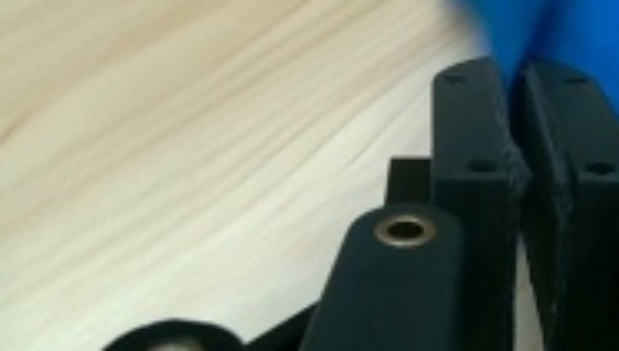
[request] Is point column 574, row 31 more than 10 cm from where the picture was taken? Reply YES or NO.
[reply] YES
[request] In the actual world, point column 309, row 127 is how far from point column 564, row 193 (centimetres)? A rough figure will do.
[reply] I get 11 cm.
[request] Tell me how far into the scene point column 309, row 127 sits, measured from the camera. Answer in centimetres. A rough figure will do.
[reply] Approximately 19 cm.
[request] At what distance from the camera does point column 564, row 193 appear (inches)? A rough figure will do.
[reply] Depth: 3 in.
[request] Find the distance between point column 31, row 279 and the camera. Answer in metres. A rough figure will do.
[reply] It's 0.18 m away.
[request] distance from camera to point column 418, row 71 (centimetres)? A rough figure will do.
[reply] Approximately 19 cm.
